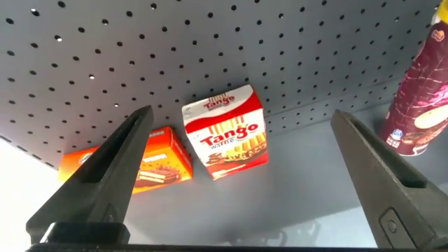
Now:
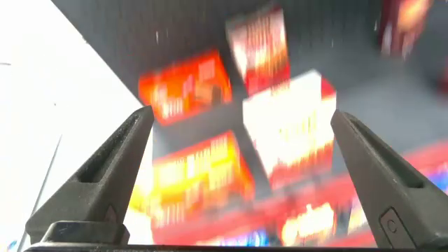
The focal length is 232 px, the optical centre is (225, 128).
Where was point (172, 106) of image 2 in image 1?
hidden
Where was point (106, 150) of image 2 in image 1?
on the gripper
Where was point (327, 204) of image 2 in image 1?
out of view
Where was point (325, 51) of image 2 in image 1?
[314, 130]
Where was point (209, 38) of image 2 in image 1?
[161, 116]
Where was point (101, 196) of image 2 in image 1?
on the gripper
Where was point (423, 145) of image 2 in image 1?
out of view
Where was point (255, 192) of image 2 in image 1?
out of view
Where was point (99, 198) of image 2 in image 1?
on the gripper
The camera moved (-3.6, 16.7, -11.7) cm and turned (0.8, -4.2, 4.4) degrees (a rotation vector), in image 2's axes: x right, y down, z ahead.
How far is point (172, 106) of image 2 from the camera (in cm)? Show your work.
Same point in image 1: hidden, so can't triangulate
Estimated depth ≈ 49.2 cm
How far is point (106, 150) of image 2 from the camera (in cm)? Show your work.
Same point in image 1: it moves with the camera, so can't triangulate
Estimated depth ≈ 9.1 cm
